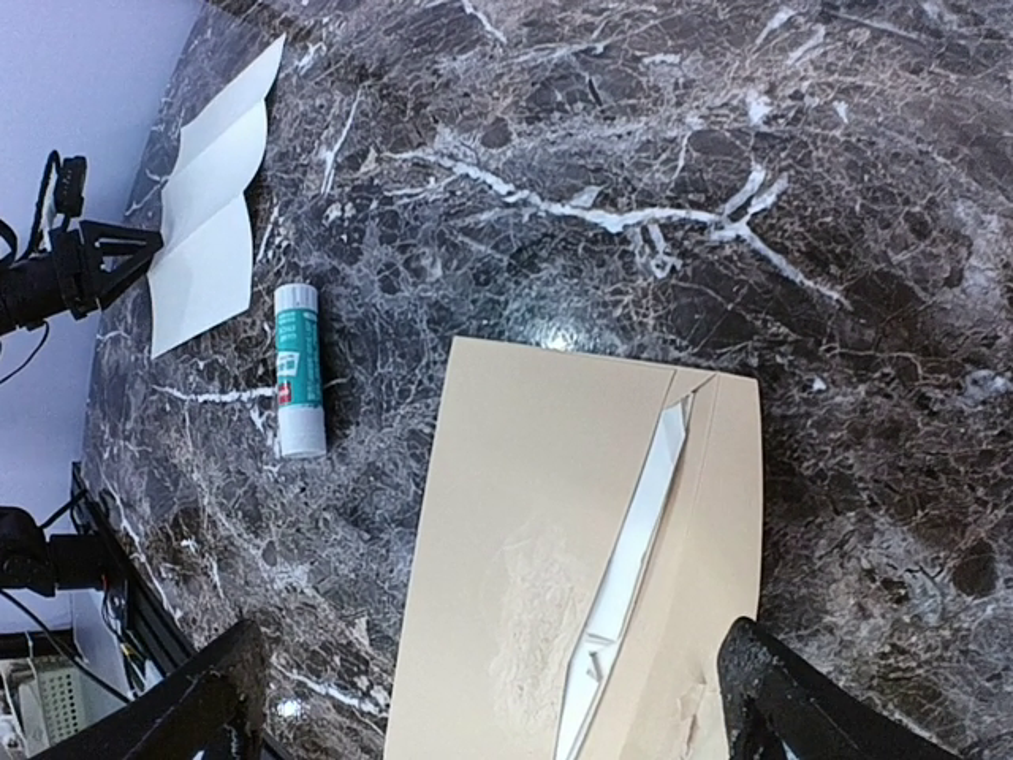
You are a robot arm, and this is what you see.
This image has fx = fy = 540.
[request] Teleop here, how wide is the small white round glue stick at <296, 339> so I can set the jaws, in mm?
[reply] Maybe 21 mm.
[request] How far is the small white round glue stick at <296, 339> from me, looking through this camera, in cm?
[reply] Maybe 26.2 cm.
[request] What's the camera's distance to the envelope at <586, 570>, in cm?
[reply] Roughly 17.8 cm from the viewpoint.
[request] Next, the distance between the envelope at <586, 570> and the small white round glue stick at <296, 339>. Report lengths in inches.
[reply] They're about 7.0 in apart.
